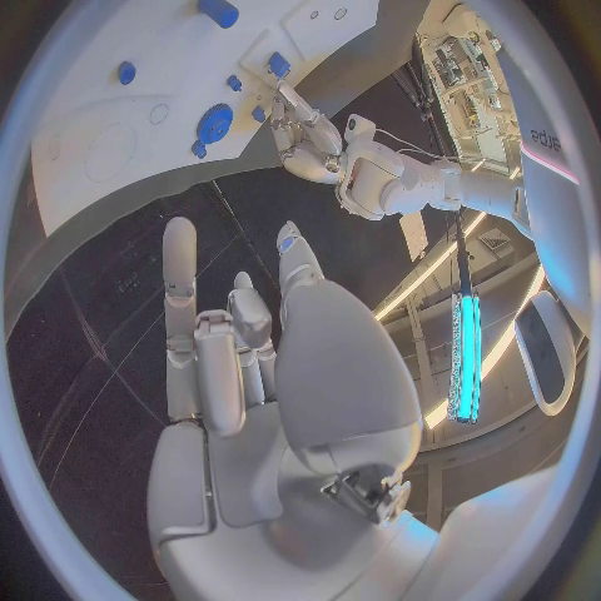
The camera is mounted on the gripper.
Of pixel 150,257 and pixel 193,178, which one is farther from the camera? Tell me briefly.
It's pixel 150,257.
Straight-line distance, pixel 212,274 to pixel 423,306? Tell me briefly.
Just about 3.291 m.
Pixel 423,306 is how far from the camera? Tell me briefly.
I'd say 2.559 m.
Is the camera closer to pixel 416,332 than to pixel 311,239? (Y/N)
N.
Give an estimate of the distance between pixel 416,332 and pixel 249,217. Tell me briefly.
2.554 m
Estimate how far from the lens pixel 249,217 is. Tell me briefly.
Its depth is about 0.977 m.
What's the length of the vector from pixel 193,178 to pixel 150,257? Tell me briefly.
Around 0.528 m.
